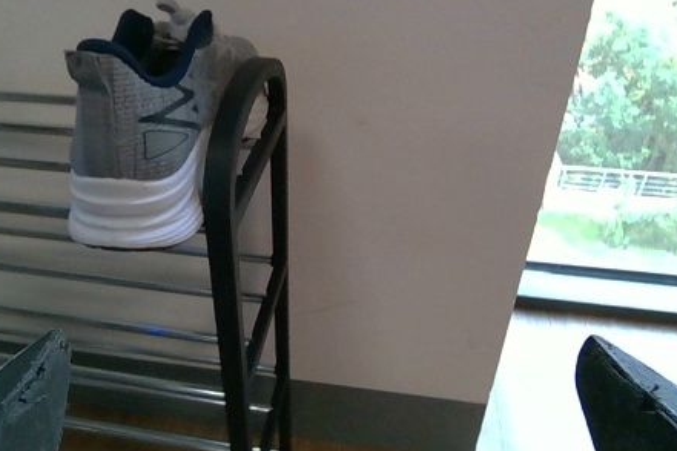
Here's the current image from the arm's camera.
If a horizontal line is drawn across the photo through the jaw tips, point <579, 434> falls below it.
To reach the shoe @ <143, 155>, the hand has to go left.
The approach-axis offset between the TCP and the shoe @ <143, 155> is 9 inches.
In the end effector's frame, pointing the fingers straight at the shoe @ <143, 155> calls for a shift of 3 inches to the left and 3 inches down.
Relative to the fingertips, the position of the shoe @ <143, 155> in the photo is higher.
